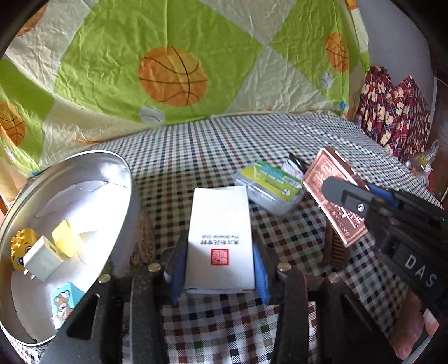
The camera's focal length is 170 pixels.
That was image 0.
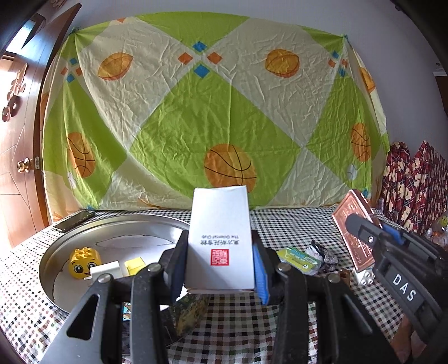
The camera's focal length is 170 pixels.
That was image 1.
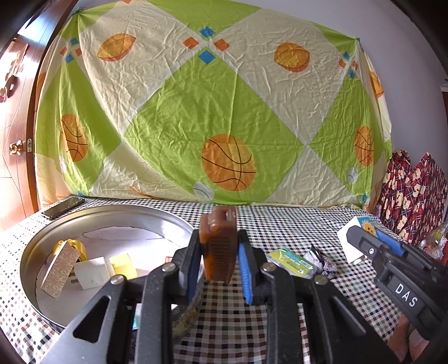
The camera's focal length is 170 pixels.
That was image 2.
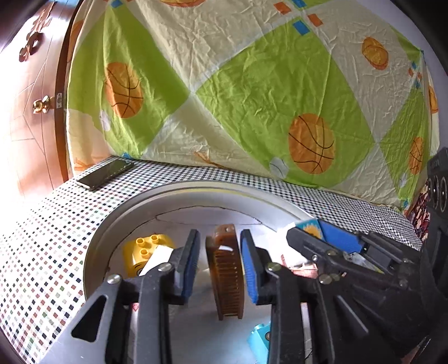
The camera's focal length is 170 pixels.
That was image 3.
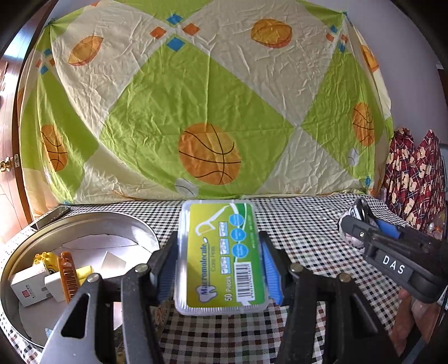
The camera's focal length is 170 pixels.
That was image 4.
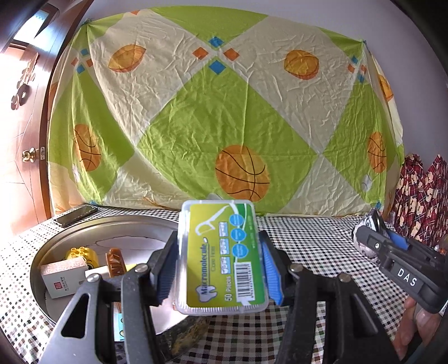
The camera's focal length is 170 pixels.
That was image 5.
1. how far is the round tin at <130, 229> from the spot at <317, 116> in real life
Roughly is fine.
0.58 m.
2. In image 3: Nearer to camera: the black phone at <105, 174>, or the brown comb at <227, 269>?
The brown comb.
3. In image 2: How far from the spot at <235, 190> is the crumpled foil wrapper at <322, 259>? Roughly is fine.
0.32 m.
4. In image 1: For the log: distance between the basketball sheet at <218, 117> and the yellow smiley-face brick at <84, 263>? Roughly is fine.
0.47 m.
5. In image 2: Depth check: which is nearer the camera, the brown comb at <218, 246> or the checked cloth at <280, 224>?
The brown comb.
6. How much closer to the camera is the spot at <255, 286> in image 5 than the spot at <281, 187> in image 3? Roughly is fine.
0.34 m.
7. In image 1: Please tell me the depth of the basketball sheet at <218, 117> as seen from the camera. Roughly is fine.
0.45 m.
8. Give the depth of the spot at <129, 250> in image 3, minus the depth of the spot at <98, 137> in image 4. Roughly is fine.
-0.23 m.
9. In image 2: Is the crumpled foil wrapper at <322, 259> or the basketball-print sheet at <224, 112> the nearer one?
The crumpled foil wrapper.
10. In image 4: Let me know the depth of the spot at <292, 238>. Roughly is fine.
0.29 m.
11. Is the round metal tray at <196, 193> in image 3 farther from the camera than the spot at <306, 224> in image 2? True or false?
False.
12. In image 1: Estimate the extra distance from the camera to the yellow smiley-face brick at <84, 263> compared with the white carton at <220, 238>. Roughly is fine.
0.08 m.
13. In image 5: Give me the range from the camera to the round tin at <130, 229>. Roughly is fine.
0.30 m.
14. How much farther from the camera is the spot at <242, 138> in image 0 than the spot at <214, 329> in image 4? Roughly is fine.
0.20 m.
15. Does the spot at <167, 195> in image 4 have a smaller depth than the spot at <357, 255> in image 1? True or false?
False.
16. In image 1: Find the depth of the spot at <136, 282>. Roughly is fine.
0.06 m.
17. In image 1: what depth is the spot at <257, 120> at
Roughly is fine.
0.46 m.
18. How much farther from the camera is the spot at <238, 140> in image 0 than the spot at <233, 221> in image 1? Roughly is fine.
0.22 m.
